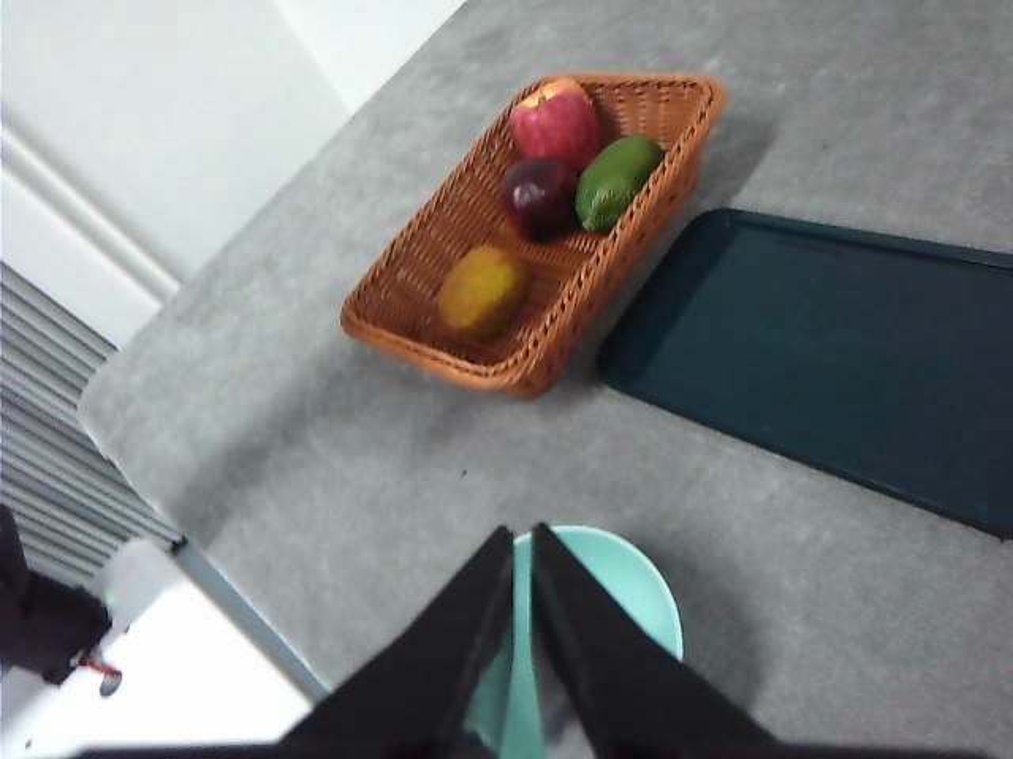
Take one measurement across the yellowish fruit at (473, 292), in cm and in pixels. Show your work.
Actual size ~ 6.0 cm
Edges: (443, 280), (518, 310)
Size in the image = sqrt((518 - 443)**2 + (310 - 280)**2) = 81 px
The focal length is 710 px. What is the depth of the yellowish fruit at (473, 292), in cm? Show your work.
Depth = focal length * actual size / size in the image = 710 * 6.0 / 81 = 52.6 cm
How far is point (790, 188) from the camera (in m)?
0.505
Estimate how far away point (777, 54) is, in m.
0.598
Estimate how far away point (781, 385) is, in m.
0.416
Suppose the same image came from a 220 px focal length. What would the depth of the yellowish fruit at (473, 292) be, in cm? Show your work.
Depth = focal length * actual size / size in the image = 220 * 6.0 / 81 = 16.3 cm
